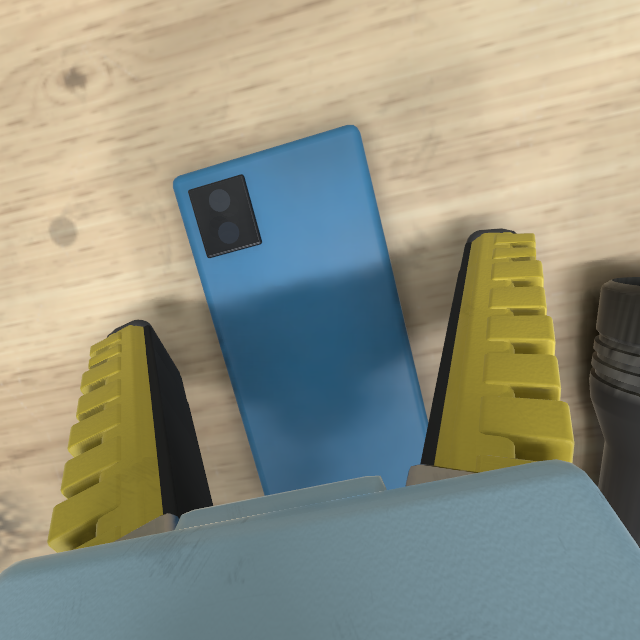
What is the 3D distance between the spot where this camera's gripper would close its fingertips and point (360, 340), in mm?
24

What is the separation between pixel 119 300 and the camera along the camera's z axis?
166 millimetres

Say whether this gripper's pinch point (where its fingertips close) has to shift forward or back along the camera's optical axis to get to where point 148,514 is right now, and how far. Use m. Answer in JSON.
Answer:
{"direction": "back", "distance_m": 0.070}

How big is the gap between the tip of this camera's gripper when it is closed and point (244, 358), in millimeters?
35

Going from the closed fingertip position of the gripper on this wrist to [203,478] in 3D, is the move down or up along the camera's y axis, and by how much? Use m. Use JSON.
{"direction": "down", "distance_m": 0.044}

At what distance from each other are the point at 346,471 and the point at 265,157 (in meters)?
0.124

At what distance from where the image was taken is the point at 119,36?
15.1 cm

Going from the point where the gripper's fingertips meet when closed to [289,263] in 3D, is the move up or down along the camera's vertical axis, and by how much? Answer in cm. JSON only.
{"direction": "up", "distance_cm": 1.8}

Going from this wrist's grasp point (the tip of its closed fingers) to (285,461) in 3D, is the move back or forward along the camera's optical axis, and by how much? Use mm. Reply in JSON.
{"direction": "forward", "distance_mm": 21}

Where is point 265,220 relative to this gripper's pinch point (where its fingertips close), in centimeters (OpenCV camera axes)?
(-1.7, -3.4, 0.7)

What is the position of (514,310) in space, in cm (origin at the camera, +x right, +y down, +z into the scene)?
(4.3, -0.2, 8.9)

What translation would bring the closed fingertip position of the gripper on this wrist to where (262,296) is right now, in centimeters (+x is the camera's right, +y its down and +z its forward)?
(-1.8, -0.6, 1.2)

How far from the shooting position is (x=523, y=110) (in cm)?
14.3

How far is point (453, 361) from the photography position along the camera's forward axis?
3.25 inches

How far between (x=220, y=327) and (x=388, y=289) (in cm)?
6.6

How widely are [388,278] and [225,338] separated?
0.218 ft

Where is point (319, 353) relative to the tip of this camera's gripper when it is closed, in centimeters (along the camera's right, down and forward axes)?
(0.3, 1.6, 1.3)

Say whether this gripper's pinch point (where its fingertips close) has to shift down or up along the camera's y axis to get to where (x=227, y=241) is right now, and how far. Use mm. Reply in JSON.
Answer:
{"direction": "up", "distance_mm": 26}

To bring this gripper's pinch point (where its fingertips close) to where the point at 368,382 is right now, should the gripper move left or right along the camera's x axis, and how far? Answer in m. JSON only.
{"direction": "right", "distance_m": 0.022}

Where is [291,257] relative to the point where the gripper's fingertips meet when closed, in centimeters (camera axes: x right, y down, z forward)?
(-0.7, -2.1, 0.9)
